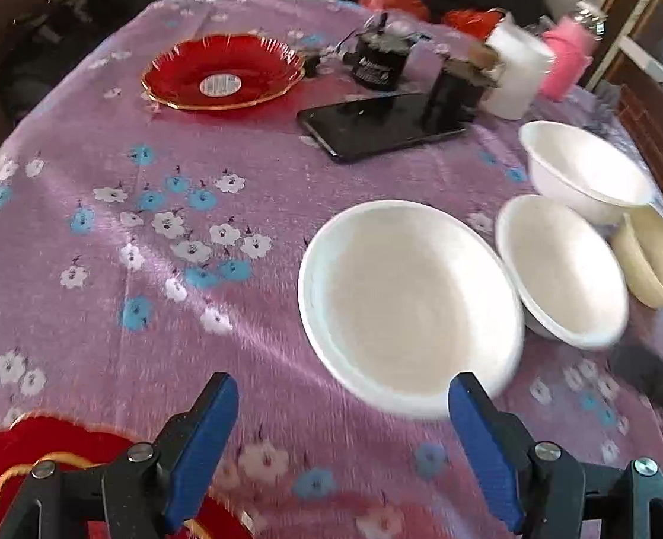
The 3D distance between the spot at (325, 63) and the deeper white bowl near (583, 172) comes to 32.4 centimeters.
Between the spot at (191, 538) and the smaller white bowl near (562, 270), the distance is 32.8 centimeters.
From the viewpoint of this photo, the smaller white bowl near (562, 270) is 27.1 centimeters away.
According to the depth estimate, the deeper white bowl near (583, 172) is 32.9 centimeters from the camera.
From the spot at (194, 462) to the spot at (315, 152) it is 26.5 centimeters.
